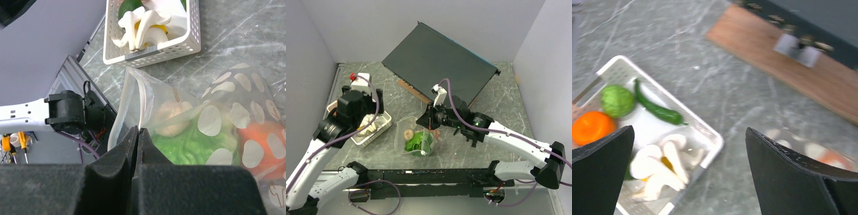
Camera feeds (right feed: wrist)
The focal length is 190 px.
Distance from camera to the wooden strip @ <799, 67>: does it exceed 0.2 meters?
Yes
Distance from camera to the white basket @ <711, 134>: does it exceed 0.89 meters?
No
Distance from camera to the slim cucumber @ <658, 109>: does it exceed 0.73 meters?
No
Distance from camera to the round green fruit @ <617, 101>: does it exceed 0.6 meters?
No
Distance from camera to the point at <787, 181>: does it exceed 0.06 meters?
Yes
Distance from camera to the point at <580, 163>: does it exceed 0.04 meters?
Yes
